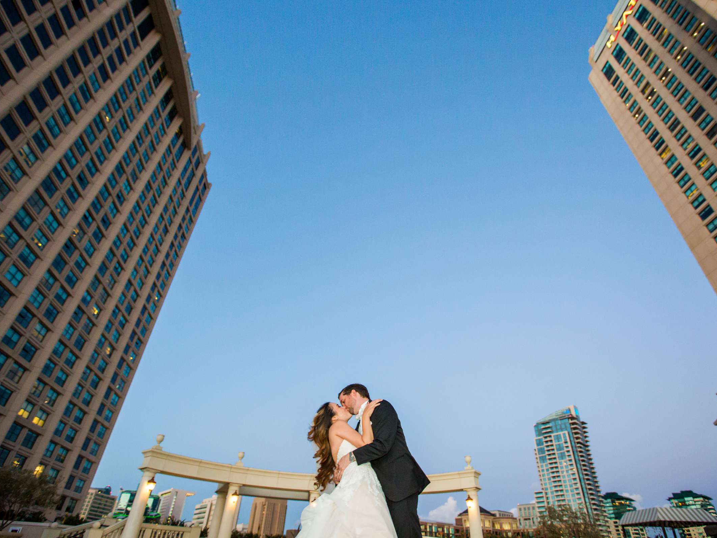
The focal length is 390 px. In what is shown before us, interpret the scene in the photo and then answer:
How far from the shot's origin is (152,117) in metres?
55.6

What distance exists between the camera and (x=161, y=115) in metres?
58.2

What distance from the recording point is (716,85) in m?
42.3

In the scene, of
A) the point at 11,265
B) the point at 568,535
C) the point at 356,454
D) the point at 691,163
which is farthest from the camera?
the point at 691,163

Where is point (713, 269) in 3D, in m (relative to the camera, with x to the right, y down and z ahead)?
(38.51, 0.04, 40.87)

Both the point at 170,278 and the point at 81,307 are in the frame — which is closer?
the point at 81,307

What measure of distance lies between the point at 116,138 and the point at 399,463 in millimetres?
56916

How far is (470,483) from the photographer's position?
50.4 feet

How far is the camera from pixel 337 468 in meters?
3.78

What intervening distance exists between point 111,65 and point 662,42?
69151 millimetres

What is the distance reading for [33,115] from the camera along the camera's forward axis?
1457 inches

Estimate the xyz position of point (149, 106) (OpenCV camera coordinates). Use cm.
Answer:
(-2891, -2253, 5401)

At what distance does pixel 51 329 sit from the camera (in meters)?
42.6

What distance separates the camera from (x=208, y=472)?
51.6 feet

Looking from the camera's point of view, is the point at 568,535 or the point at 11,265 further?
the point at 11,265

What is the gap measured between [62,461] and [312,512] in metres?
58.4

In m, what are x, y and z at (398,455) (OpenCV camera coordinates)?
(0.38, 1.77, 3.64)

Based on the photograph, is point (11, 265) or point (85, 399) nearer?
point (11, 265)

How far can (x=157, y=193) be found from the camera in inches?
2359

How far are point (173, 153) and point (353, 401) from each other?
68948 mm

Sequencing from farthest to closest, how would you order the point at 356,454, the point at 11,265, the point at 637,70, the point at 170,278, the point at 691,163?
1. the point at 170,278
2. the point at 637,70
3. the point at 691,163
4. the point at 11,265
5. the point at 356,454

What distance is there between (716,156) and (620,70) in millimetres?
23565

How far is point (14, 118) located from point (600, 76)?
7807cm
